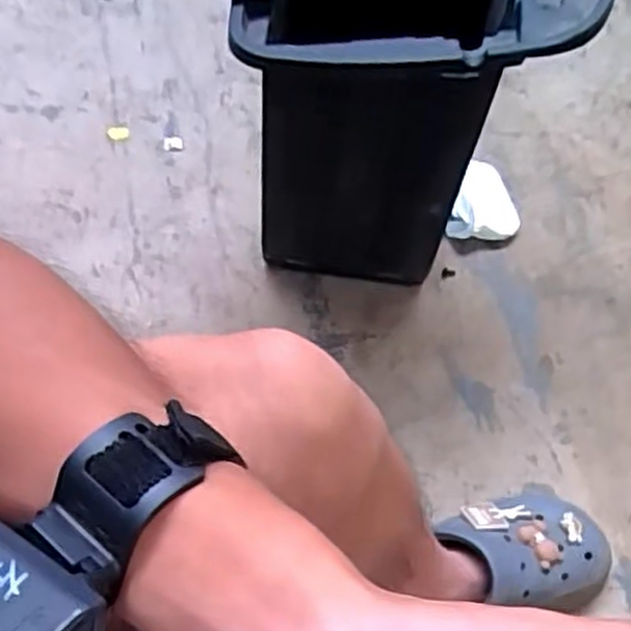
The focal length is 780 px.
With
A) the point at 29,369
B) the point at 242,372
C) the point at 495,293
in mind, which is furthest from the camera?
the point at 495,293

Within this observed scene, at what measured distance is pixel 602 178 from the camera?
3.350 feet

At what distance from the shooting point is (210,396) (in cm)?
31.3

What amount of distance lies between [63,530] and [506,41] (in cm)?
50.0

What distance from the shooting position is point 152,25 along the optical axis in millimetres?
1080

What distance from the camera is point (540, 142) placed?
105.1 cm

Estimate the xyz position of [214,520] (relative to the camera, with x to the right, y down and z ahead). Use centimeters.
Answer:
(-3.2, 6.6, 24.4)

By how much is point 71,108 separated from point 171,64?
0.139m

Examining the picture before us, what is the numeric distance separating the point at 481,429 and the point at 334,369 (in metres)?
0.512

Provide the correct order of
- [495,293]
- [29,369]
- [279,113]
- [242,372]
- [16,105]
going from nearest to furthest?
1. [29,369]
2. [242,372]
3. [279,113]
4. [495,293]
5. [16,105]

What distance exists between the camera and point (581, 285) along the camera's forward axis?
917 mm

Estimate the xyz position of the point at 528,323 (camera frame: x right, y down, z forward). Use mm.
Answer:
(240, 12, 883)

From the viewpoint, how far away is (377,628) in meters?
0.216

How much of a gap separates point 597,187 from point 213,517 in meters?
0.889

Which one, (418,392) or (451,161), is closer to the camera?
(451,161)

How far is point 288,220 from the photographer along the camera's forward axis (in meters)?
0.806

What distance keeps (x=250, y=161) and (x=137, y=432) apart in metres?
0.757

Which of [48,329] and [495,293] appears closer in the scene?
[48,329]

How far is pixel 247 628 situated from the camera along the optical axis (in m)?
0.227

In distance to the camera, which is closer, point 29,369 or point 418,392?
point 29,369

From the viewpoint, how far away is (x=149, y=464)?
0.251 metres

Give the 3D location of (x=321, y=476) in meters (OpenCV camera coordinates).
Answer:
(0.003, 0.069, 0.325)
